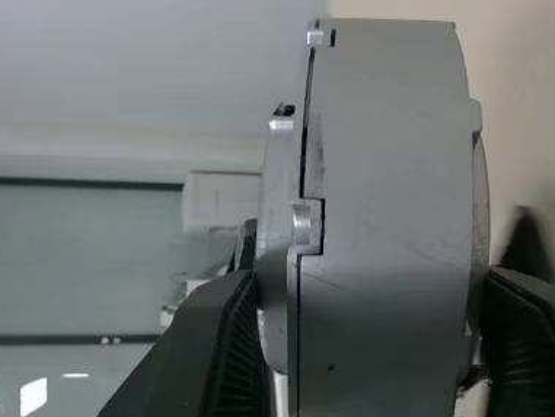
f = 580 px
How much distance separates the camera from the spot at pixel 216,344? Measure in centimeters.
7.1 centimeters
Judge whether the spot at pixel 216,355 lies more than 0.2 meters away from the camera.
No
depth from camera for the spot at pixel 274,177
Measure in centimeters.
9.7 centimeters
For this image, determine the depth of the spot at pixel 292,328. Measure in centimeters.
8.8 centimeters
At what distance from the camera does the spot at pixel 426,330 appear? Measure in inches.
3.4 inches
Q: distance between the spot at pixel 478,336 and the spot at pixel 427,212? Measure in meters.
0.020 meters
